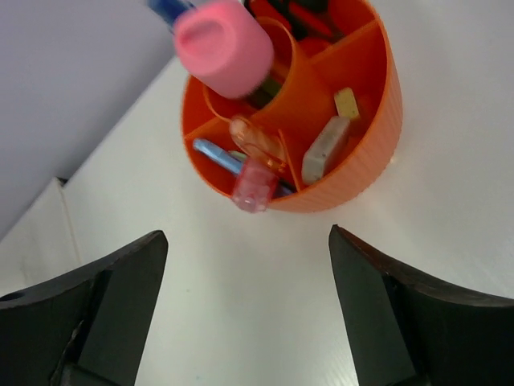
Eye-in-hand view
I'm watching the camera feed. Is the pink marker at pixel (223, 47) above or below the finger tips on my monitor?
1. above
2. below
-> 1
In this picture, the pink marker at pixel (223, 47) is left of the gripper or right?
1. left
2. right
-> 1
